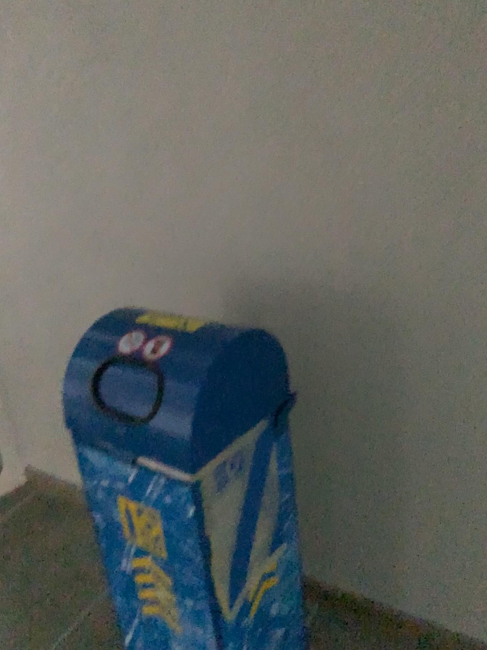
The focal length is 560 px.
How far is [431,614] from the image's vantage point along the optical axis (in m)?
1.65

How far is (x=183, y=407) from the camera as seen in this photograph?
1.08 meters

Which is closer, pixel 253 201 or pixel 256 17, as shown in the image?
pixel 256 17

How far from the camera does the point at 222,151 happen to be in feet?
4.71

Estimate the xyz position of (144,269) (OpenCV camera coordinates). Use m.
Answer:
(-0.31, -0.17, 1.75)

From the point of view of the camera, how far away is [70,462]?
2.39 m

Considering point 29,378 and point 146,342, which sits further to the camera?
point 29,378

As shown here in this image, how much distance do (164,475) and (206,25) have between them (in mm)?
1029

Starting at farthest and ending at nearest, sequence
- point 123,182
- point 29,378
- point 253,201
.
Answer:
point 29,378 > point 123,182 > point 253,201

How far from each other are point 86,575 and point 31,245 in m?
1.19

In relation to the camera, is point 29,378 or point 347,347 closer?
point 347,347

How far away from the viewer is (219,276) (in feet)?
5.25

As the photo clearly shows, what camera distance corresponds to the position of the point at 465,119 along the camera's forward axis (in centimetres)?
111

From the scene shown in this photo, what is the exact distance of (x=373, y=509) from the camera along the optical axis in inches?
64.0

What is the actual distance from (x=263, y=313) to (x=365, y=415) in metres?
0.39

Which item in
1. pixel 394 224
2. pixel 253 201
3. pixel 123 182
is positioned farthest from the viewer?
pixel 123 182

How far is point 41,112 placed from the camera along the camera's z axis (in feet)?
5.65

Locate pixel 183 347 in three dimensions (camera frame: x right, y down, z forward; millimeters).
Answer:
(-122, 45, 1133)

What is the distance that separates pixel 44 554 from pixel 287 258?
4.96 feet

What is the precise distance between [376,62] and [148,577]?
1276 mm

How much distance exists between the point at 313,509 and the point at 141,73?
4.38 feet

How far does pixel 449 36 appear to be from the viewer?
42.3 inches

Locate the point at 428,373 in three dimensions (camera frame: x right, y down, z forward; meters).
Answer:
(0.45, 0.12, 1.37)
